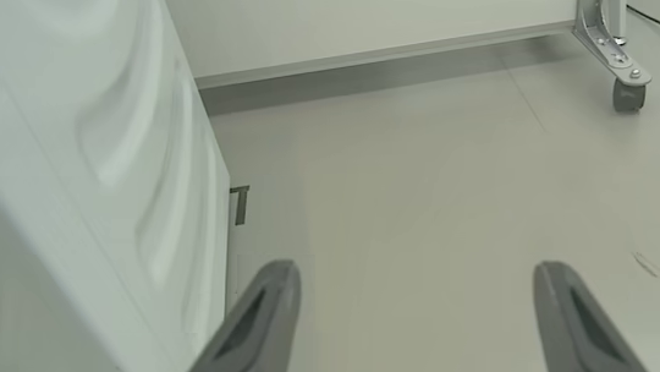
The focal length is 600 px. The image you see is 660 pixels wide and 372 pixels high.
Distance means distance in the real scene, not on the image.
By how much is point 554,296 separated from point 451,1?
0.852m

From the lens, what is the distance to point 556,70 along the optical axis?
0.980m

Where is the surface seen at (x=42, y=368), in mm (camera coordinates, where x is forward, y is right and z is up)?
(362, -173, -110)

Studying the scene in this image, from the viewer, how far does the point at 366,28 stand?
910 millimetres

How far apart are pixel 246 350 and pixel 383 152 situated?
79.1 centimetres

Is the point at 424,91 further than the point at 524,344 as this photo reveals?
Yes

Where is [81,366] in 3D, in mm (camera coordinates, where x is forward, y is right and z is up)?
(366, -151, -110)

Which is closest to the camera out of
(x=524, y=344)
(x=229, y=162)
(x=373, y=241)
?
(x=524, y=344)

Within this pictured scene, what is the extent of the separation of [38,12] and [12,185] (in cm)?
12.8

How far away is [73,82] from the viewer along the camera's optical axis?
0.408m

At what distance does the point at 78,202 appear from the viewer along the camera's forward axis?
0.368 metres

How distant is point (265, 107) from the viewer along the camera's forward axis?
1.033 m

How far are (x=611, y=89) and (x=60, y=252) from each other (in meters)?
0.832

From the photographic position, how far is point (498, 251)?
665 millimetres

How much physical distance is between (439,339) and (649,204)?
12.68 inches

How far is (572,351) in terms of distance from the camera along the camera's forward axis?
8.8 cm

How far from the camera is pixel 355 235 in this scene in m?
0.735

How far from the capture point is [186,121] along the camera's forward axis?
2.262 feet

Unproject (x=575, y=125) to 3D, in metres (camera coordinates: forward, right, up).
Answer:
(0.844, 0.350, 0.088)

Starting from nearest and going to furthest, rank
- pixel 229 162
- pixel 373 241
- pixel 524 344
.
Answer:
1. pixel 524 344
2. pixel 373 241
3. pixel 229 162

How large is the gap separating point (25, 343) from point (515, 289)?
1.500 feet

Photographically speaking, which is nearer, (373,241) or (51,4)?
(51,4)

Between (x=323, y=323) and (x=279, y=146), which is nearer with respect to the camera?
(x=323, y=323)
